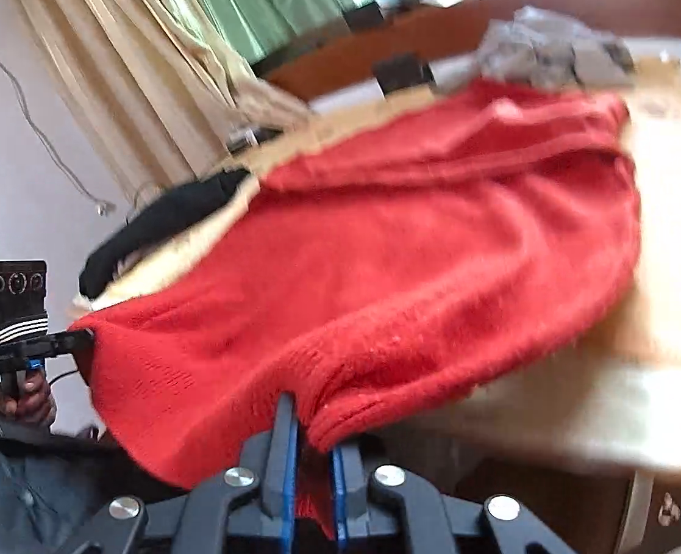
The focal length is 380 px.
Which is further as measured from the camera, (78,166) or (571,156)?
(78,166)

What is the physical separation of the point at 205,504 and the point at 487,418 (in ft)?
0.425

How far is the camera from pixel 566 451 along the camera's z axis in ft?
0.396

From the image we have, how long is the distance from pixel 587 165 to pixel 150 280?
0.548 m

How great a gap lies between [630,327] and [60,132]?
1.745 metres

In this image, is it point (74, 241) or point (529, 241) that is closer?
point (529, 241)

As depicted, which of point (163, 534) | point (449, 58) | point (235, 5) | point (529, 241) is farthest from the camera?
point (235, 5)

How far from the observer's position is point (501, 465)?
0.461ft

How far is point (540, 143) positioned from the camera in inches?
10.98

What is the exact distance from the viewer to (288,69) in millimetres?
841

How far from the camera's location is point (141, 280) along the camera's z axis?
1.733ft

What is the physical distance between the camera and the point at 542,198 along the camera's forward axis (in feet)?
0.785

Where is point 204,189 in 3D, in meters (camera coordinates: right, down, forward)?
(-0.242, -0.162, 0.635)

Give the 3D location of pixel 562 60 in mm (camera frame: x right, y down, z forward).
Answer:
(332, -324, 415)

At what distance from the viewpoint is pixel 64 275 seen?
1212 millimetres

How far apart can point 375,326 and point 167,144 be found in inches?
49.41

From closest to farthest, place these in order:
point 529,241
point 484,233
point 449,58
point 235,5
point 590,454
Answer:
1. point 590,454
2. point 529,241
3. point 484,233
4. point 449,58
5. point 235,5

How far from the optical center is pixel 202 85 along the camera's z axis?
2.795 feet

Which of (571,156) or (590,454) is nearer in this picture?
(590,454)

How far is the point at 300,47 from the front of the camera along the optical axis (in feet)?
2.855

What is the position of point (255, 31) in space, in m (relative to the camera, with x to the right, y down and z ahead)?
(-0.507, -1.591, 1.992)

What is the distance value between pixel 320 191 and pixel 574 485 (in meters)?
0.373

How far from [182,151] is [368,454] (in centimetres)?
124.0
